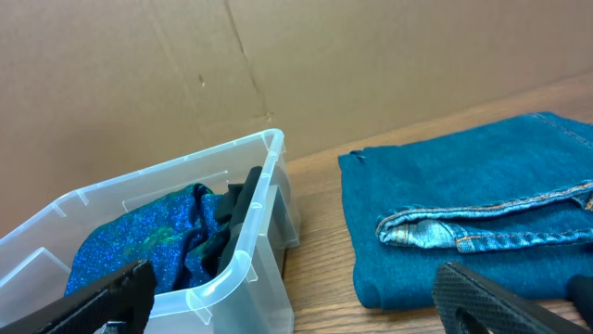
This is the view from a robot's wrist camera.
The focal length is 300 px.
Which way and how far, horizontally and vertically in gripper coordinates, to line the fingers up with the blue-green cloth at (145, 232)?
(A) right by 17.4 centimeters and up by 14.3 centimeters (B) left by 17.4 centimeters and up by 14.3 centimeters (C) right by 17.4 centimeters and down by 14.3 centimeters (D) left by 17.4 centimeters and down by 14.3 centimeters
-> D
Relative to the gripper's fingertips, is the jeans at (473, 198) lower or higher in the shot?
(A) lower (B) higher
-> B
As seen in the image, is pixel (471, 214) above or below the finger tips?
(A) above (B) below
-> A
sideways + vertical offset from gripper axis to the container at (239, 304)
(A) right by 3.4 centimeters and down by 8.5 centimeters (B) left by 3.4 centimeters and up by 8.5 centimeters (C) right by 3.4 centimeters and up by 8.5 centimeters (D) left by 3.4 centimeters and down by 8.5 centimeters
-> D
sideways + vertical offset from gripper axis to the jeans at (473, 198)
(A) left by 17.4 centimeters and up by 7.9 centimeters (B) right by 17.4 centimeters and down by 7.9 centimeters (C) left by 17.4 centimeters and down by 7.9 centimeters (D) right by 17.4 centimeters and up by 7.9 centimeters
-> B
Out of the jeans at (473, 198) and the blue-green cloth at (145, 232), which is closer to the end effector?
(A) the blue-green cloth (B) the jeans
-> B
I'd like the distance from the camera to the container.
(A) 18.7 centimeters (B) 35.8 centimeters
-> A
